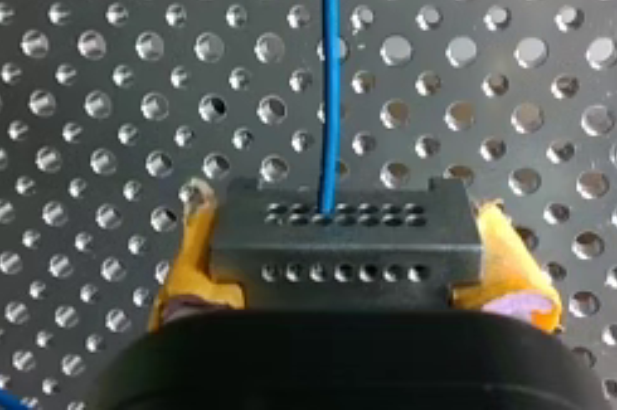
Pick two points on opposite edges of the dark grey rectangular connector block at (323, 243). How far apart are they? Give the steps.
True size ≈ 4.0 cm
Edge pixels: (212, 243), (479, 243)
Size in the image = 479 - 212 = 267 px
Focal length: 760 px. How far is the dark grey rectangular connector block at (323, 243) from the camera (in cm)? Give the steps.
Depth = focal length * true size / size in the image = 760 * 4.0 / 267 = 11.4 cm
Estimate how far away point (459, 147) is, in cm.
23.7
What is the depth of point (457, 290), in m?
0.114
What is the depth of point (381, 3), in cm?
23.0
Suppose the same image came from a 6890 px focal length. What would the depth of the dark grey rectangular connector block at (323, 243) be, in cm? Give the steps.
Depth = focal length * true size / size in the image = 6890 * 4.0 / 267 = 103.2 cm
